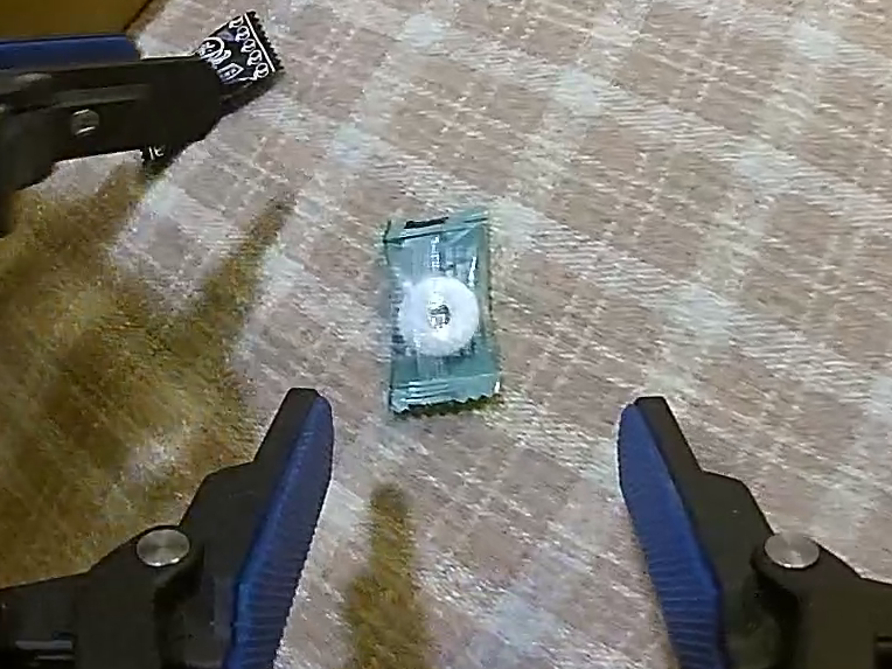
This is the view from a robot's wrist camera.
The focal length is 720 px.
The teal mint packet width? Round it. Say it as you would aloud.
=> one inch
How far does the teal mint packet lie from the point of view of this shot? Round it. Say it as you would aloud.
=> six inches
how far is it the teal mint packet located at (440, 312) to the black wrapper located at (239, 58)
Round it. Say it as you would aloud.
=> four inches
